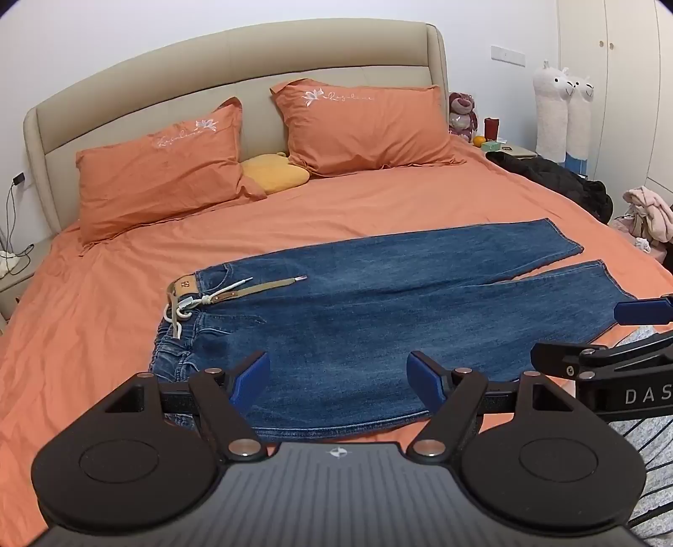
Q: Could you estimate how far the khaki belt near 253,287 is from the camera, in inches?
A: 23.4in
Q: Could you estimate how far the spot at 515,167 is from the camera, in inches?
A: 41.2in
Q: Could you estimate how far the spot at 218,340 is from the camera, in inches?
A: 18.5in
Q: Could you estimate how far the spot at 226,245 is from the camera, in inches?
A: 28.0in
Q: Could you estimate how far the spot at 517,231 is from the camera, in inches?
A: 28.1in
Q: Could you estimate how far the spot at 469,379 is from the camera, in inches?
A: 3.6in
